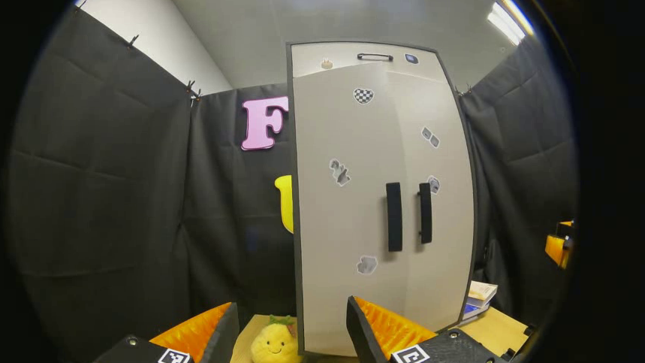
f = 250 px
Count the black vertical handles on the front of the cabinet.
There are two black vertical handles.
how far away is the yellow plush toy seen at (275, 347) from the camera in this shot
Give it in inches. Return JSON.
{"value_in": 21.3}
what is distance of point (134, 285) to the camera
Give it in inches. Return JSON.
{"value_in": 27.3}
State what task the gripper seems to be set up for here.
Possibly opening the cabinet doors.
Find the depth of point (187, 112). Give it in inches. Return JSON.
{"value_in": 48.8}
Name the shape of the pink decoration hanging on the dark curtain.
It is shaped like a capital letter F.
